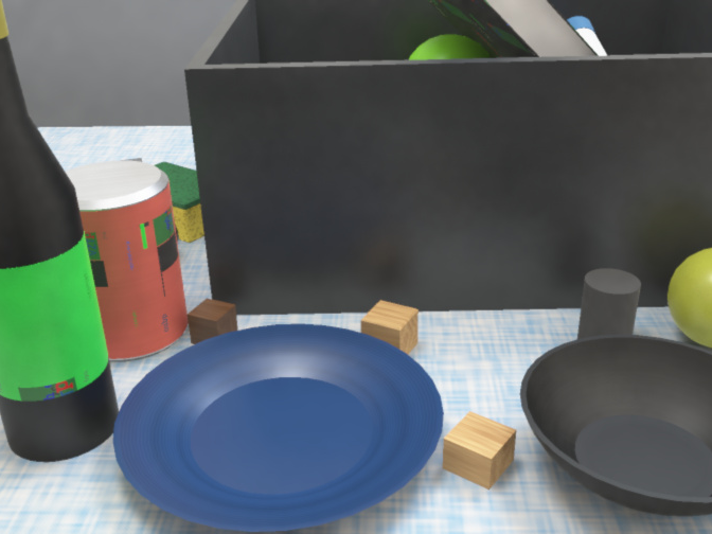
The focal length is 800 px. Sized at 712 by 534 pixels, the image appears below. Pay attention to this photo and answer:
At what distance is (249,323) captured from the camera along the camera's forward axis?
54.2 cm

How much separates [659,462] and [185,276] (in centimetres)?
35.7

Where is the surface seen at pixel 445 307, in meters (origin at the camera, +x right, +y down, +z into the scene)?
(0.061, 0.028, 0.550)

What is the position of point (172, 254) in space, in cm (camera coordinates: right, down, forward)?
(-11.4, -0.8, 49.7)

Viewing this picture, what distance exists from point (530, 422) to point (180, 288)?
0.796 ft

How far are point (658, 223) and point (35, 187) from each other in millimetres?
377

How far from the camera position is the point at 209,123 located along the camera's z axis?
489mm

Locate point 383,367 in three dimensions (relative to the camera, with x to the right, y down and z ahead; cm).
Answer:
(1.6, 5.9, 47.0)

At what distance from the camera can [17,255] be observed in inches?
14.46

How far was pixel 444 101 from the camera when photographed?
48.3cm

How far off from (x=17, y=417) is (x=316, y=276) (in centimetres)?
20.7

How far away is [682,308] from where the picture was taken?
0.489 m

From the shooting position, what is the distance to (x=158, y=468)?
1.301 feet

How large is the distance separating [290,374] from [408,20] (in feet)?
1.323

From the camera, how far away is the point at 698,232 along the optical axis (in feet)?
1.720

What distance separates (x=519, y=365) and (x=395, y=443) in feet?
0.383

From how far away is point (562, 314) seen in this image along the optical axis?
544 millimetres

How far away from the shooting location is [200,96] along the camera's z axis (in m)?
0.481
